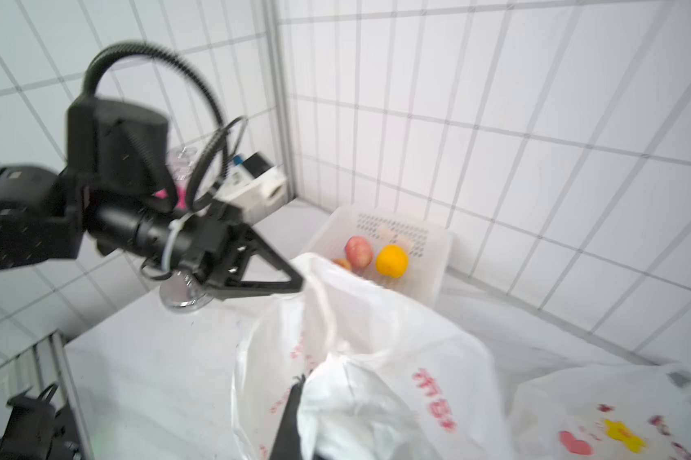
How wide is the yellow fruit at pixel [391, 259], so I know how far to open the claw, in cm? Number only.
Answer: 6.6
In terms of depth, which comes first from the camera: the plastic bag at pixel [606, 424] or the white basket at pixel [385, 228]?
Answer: plastic bag
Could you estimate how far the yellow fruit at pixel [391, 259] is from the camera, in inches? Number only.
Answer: 24.1
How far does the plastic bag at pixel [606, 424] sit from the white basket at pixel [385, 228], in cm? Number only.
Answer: 44.6
